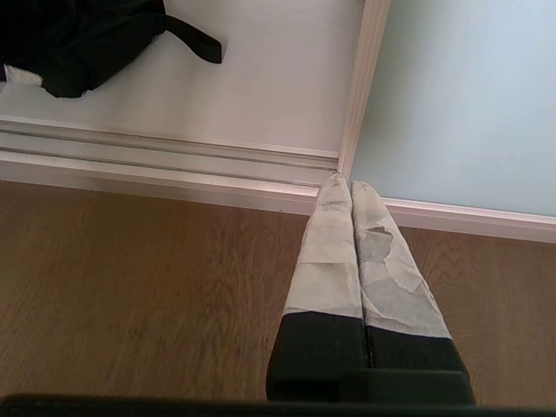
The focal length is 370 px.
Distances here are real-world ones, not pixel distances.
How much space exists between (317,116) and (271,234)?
0.867ft

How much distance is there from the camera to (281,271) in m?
0.721

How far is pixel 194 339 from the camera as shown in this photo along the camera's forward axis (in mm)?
671

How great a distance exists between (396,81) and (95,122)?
0.625 metres

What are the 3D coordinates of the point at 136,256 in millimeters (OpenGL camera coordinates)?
(-270, -92, -742)

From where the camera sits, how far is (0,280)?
0.727 metres

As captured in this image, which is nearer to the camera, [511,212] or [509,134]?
[509,134]

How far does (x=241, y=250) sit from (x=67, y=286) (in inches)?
12.71

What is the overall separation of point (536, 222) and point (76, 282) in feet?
2.909

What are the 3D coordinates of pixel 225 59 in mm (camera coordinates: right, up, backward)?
(-115, 332, -841)

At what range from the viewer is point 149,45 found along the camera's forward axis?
86.2 cm

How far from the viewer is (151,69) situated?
83.7 cm

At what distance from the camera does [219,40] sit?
86.4 cm

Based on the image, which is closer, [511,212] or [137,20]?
[511,212]

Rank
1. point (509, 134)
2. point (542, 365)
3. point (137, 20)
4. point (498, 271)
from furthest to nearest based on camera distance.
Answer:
point (137, 20) > point (498, 271) > point (542, 365) > point (509, 134)

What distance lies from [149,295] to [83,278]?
0.132m

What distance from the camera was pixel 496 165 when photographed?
0.536 metres

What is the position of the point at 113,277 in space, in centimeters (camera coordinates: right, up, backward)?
(-30.6, -13.0, -72.5)

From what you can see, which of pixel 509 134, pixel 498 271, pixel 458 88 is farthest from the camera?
pixel 498 271

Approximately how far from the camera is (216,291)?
2.323ft

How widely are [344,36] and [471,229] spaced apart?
1.718 feet

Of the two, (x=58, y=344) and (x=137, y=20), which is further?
(x=137, y=20)

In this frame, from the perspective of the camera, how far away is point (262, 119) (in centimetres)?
77.7
